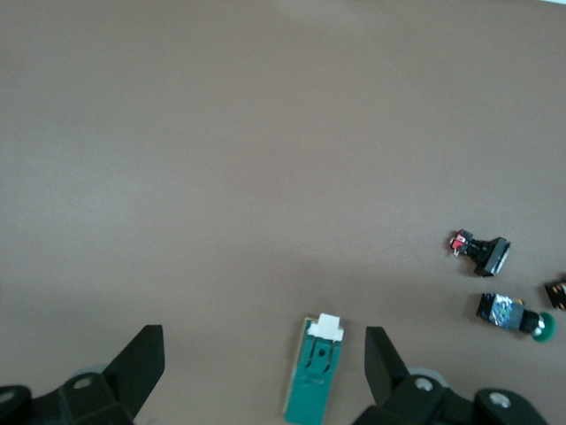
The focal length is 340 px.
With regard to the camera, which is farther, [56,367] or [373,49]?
[373,49]

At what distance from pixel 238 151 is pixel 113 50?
234 mm

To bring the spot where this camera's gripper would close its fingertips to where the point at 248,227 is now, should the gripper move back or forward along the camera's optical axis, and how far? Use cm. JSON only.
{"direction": "forward", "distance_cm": 29.5}

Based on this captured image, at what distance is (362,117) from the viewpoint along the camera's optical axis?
1.597 ft

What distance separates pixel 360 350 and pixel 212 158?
0.322 metres

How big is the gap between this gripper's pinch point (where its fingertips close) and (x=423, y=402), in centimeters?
8.4

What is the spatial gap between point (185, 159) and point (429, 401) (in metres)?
0.432

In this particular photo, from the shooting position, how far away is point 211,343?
0.438 m

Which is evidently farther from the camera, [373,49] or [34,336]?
[373,49]

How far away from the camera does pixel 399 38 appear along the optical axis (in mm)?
506

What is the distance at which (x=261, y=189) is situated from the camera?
46.7 cm

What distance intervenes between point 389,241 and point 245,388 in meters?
0.268

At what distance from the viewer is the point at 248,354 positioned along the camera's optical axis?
438 mm

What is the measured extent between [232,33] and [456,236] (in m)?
0.425

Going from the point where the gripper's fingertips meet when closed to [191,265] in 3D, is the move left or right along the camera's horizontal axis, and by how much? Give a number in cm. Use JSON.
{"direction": "left", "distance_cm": 11.4}

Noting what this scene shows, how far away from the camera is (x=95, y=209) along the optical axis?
1.497 feet

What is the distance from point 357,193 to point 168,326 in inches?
12.02

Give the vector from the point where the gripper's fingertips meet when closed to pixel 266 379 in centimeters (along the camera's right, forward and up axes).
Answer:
(-1.4, 27.0, -14.5)

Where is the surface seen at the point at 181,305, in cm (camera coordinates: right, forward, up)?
(-13.5, 44.3, -11.5)

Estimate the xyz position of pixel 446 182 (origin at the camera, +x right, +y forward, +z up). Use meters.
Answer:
(0.225, 0.478, 0.047)

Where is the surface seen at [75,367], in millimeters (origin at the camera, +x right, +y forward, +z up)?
(-265, 429, -190)

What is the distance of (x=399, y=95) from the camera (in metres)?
0.494

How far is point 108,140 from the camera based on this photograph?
469mm

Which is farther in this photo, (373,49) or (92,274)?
(373,49)

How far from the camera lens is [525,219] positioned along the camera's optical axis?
0.475 metres
